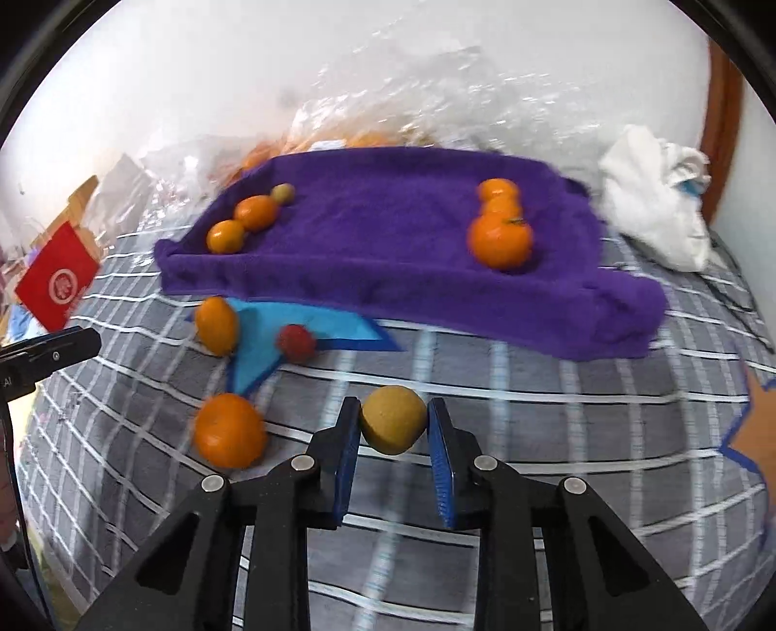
Query: Does nudging the yellow fruit at (392,412) on its left side, as the camera sees it, move it farther or closer, relative to the orange at (230,437)?
Options: closer | farther
Result: farther
Query: To push the orange at (230,437) toward the yellow fruit at (392,412), should I put my hand on the right or left side of the orange at (230,437), as seen from the camera?
Options: left | right
Result: left
